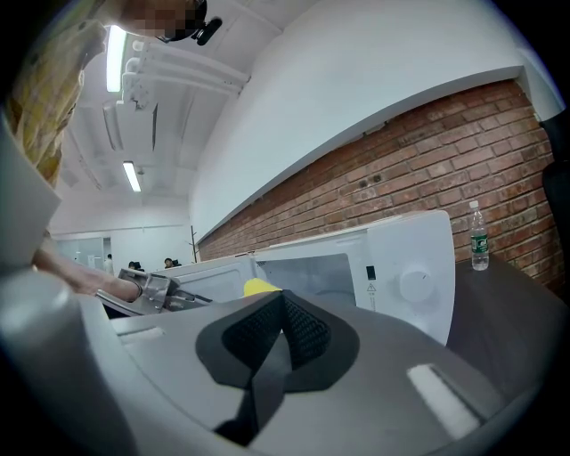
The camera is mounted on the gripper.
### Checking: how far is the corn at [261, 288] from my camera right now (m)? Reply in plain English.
Along the camera's viewing axis, the corn at [261, 288] is 0.218 meters out.

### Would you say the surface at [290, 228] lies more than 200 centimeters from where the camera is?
No

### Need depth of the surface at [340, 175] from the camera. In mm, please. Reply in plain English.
The camera is separated from the surface at [340, 175] by 658 millimeters.

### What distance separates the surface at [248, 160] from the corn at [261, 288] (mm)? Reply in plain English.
In the real scene, the surface at [248, 160] and the corn at [261, 288] are separated by 1092 millimeters, point to point.

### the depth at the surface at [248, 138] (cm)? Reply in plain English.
Along the camera's viewing axis, the surface at [248, 138] is 104.5 centimeters out.

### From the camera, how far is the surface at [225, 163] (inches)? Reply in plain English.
The surface at [225, 163] sits 55.1 inches from the camera.

